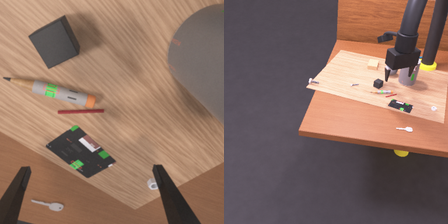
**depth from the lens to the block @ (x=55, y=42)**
Somewhere near 0.140 m.

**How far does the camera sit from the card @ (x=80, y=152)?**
Estimated at 0.244 m.

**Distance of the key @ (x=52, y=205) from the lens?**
The camera is 0.304 m from the key @ (x=52, y=205).

